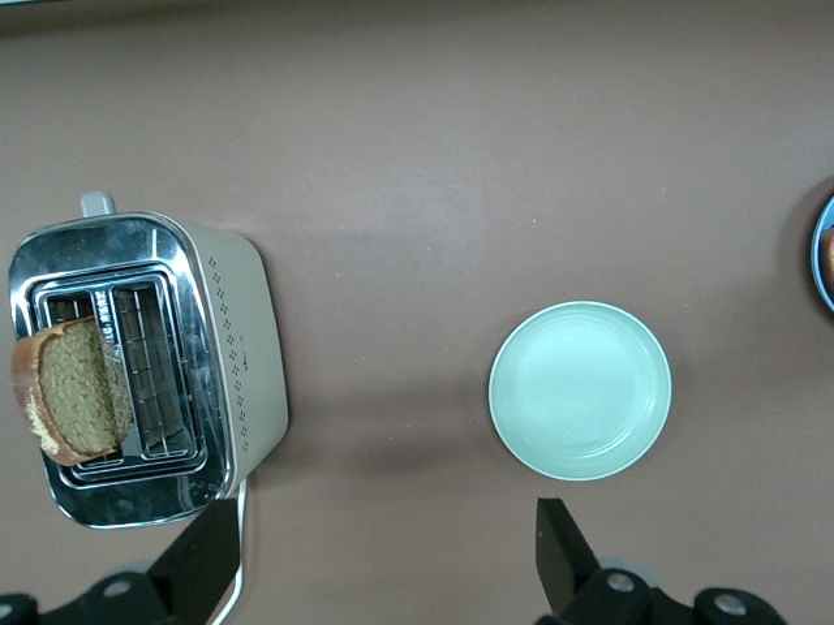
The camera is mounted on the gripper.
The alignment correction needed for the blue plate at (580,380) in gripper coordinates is 18.8 cm right and 4.3 cm down.
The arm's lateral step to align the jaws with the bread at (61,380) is 24.9 cm left.
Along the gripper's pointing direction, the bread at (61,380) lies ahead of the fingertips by 19.6 cm.
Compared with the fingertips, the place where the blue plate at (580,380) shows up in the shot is higher.
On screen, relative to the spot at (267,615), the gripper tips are higher.
